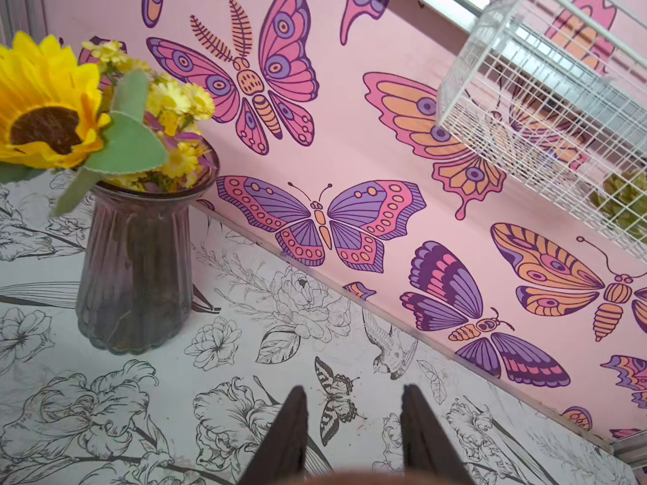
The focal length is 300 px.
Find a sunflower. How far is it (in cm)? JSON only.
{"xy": [17, 100], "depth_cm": 15.4}
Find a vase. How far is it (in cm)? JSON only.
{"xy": [135, 292], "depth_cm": 26.9}
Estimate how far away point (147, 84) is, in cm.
17.0
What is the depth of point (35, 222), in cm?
35.5
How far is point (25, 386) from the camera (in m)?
0.26
